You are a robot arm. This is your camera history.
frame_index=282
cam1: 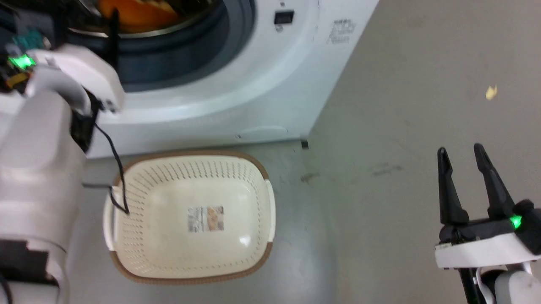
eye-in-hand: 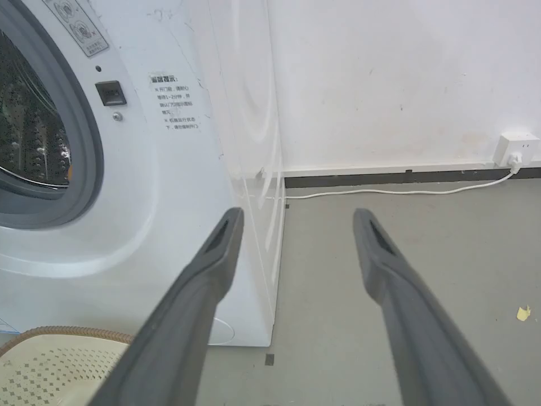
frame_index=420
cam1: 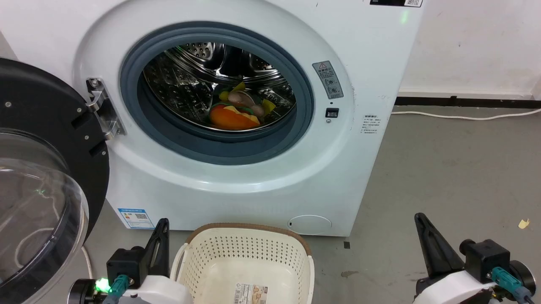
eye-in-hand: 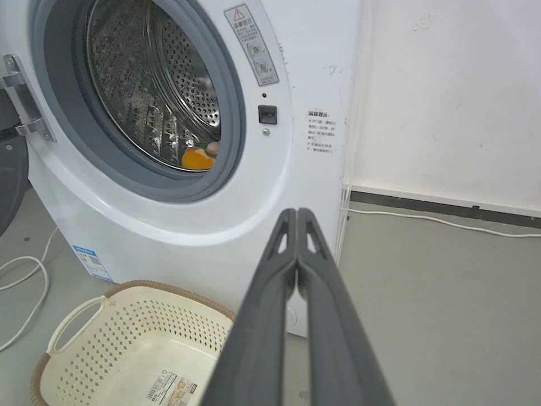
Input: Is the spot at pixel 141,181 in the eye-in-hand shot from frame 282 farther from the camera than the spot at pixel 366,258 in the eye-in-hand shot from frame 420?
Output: no
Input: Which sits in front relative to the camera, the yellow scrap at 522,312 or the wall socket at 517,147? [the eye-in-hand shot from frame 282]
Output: the yellow scrap
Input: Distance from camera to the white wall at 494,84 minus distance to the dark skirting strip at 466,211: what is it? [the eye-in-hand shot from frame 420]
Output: about -19.1 cm
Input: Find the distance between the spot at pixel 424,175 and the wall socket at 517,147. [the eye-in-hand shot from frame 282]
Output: about 26.3 cm
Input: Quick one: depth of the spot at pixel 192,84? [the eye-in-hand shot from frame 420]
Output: about 64.4 cm
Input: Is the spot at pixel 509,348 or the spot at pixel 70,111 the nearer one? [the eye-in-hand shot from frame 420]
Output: the spot at pixel 70,111
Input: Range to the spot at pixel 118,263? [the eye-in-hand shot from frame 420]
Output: about 64.0 cm
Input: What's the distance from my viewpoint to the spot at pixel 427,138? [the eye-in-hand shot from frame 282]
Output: about 76.3 cm
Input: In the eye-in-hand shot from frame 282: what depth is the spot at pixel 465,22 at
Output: about 58.7 cm
